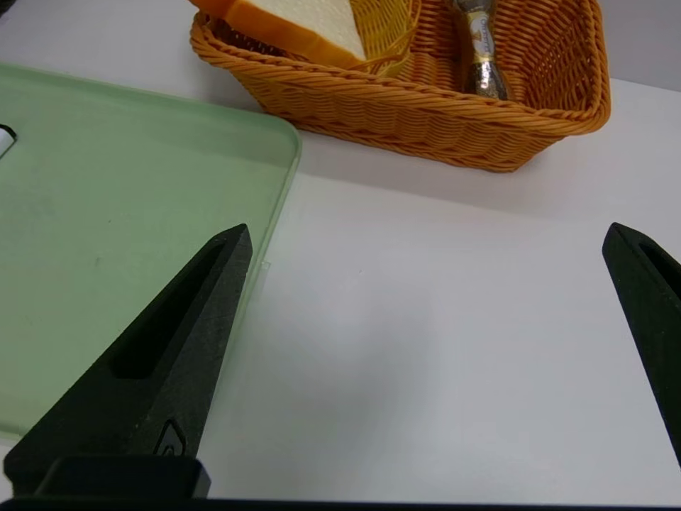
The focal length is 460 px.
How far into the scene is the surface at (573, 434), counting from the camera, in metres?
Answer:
0.27
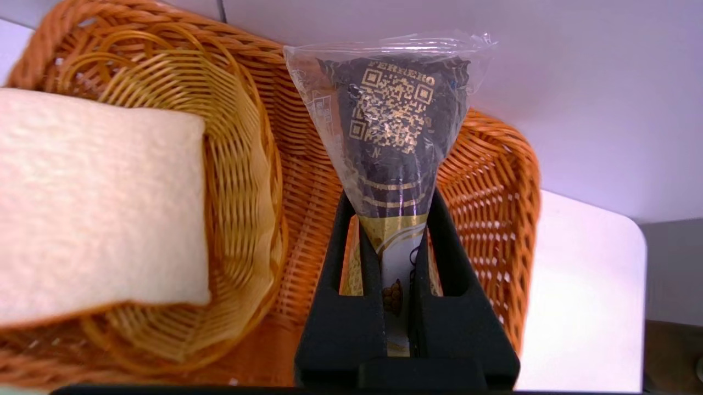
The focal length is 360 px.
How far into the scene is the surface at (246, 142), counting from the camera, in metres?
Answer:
0.20
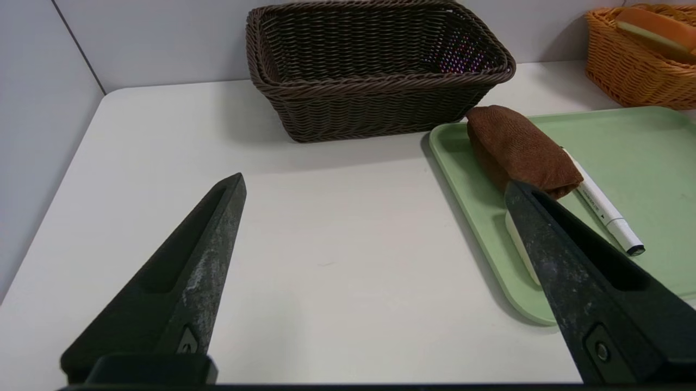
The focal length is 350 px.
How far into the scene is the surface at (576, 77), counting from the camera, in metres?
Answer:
0.58
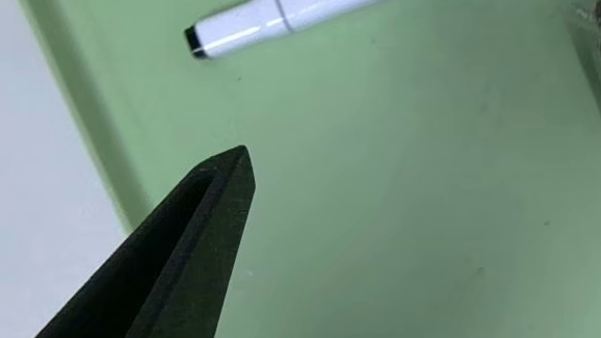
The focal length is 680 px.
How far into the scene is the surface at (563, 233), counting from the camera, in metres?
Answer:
0.25
